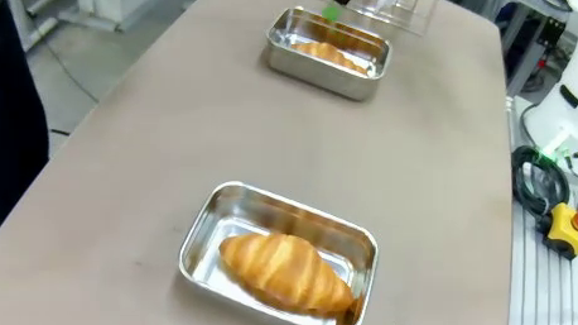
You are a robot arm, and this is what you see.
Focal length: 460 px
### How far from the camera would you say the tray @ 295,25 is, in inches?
Around 28.7 inches.

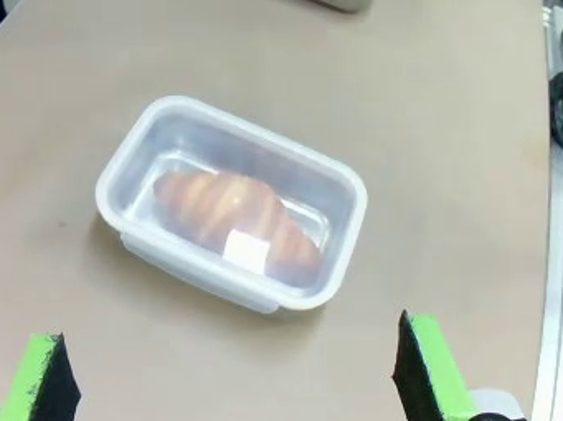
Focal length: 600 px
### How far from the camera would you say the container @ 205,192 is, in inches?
Around 18.8 inches.

